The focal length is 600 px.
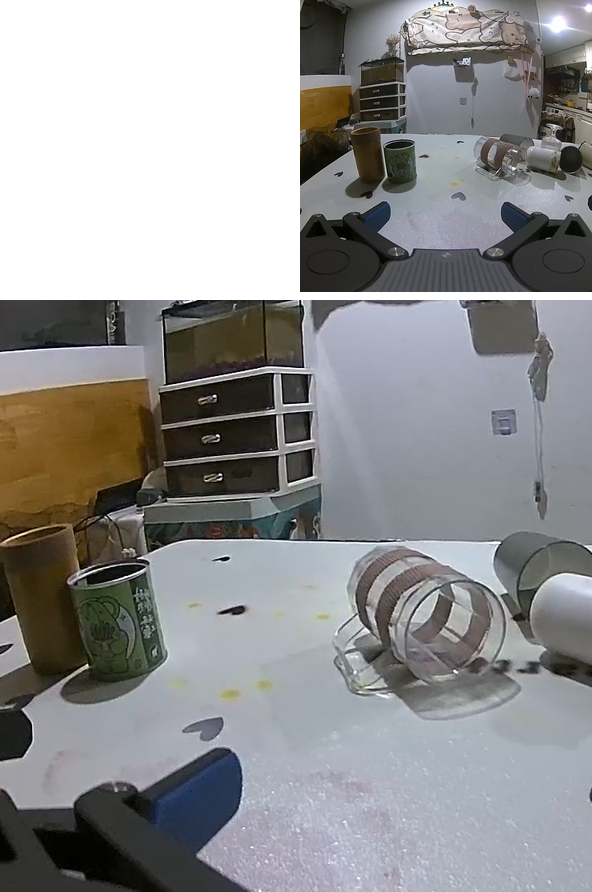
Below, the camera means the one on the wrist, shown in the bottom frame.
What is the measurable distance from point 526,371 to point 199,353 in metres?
0.761

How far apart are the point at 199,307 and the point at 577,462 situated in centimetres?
95.4

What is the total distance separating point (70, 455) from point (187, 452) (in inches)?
13.15

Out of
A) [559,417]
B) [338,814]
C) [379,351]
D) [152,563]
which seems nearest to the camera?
[338,814]

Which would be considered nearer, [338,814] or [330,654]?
[338,814]

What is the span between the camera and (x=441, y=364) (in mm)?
1247

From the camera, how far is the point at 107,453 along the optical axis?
1.547 meters

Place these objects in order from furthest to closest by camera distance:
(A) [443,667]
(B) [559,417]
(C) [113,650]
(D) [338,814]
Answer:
(B) [559,417]
(C) [113,650]
(A) [443,667]
(D) [338,814]

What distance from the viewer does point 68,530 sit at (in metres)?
0.498

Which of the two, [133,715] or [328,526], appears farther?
[328,526]

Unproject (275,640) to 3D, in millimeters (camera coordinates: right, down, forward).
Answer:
(-19, 38, 518)

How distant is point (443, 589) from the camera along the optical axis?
38.4 cm

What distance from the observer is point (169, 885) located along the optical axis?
66 mm

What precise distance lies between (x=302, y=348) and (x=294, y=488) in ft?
1.151

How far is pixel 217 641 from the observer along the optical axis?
0.532m

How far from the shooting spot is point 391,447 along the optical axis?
1.369 m

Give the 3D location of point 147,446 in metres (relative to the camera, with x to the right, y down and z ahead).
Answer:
(-0.450, -0.432, 1.682)

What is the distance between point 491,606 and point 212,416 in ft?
3.517

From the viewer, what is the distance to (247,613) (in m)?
0.596

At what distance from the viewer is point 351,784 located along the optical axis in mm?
304

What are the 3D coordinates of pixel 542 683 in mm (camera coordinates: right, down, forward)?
(163, 59, 370)

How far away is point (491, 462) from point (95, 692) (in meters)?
1.069

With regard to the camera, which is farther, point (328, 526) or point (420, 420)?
point (328, 526)
